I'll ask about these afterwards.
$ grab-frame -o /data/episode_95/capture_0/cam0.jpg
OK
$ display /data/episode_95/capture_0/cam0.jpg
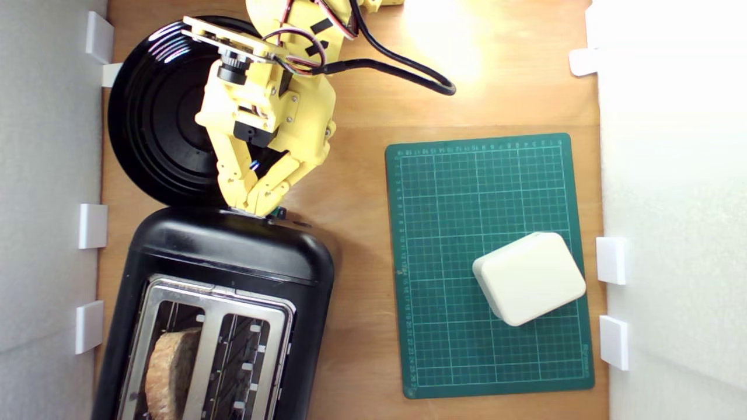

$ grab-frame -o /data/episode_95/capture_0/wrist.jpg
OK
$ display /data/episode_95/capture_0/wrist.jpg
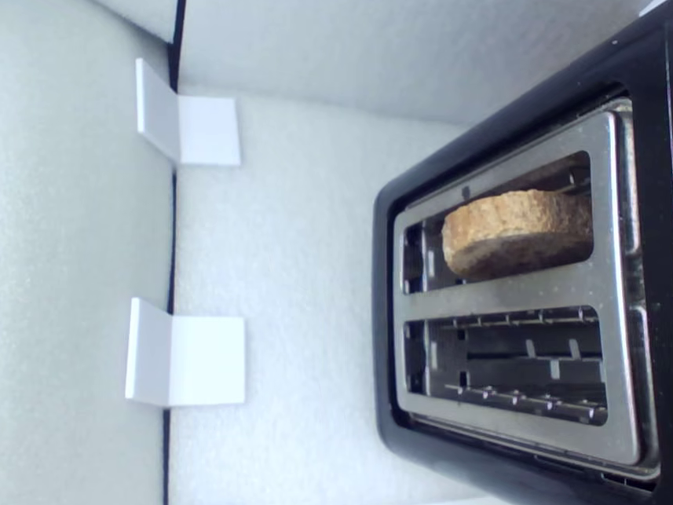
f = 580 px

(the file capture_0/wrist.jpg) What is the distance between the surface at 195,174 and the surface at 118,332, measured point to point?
156 mm

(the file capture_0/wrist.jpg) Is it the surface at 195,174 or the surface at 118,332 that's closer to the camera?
The surface at 118,332

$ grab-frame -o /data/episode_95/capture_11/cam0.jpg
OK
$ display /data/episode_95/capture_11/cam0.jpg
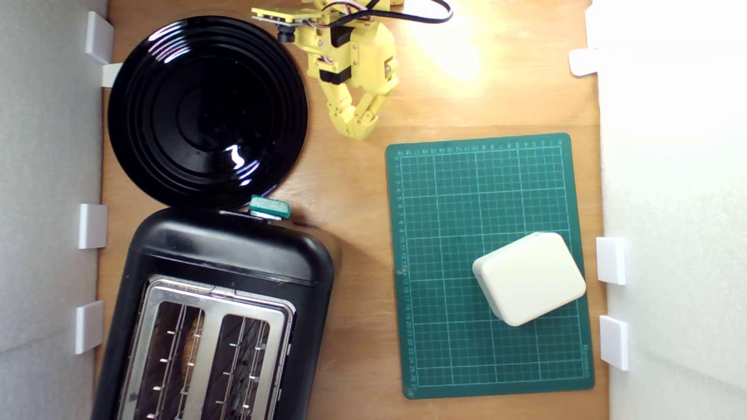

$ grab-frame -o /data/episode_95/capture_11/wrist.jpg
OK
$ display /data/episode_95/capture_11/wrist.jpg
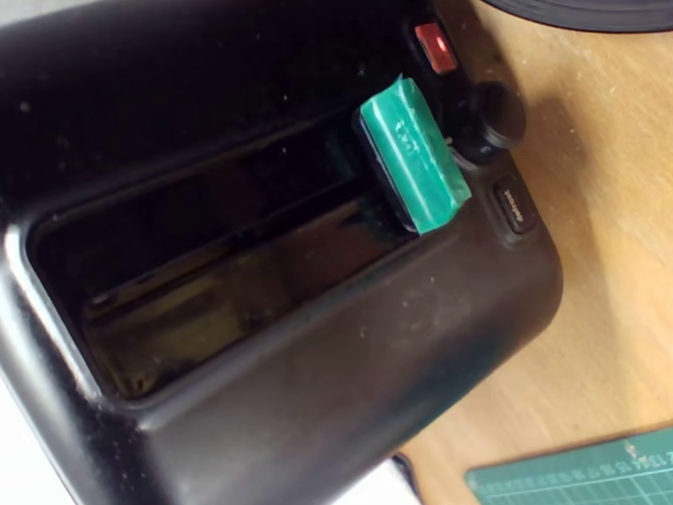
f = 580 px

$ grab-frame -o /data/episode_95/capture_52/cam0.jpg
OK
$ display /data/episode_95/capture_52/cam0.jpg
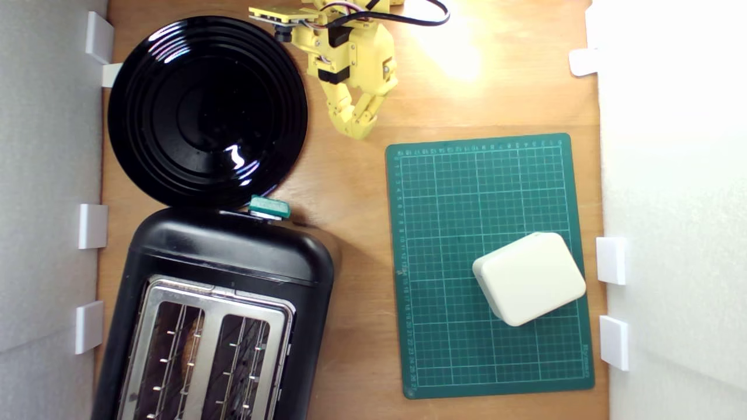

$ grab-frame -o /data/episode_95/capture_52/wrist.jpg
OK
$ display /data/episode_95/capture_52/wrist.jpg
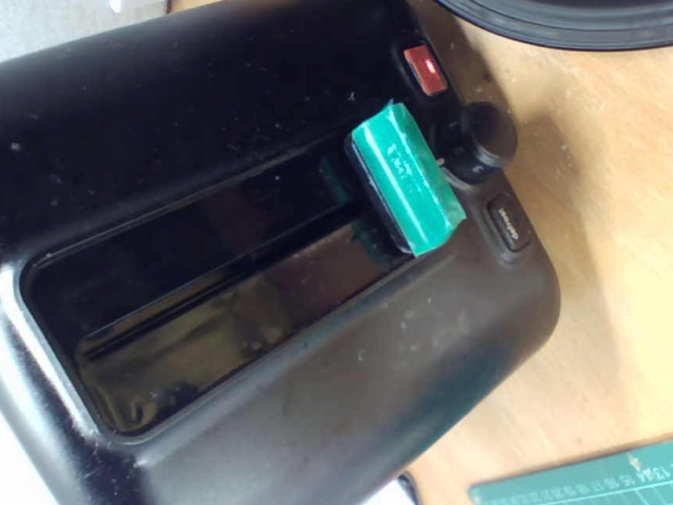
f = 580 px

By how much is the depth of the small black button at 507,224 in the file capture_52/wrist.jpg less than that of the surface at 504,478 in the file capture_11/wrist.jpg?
180 mm

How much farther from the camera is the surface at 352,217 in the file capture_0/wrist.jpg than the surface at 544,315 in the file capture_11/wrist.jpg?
209 mm

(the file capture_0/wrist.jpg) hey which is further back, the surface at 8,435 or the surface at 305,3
The surface at 305,3

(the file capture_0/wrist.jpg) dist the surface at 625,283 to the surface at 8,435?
289 mm

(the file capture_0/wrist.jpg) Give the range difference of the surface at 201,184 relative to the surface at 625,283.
255 mm

